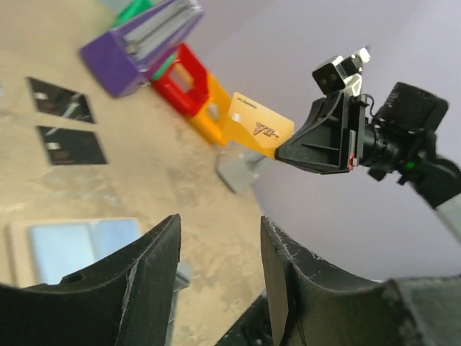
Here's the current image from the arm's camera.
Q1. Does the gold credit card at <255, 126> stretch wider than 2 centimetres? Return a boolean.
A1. true

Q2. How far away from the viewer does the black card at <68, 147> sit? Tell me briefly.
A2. Measured from the camera, the black card at <68, 147> is 34.9 centimetres away.

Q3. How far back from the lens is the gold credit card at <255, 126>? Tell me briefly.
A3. The distance from the camera to the gold credit card at <255, 126> is 31.2 centimetres.

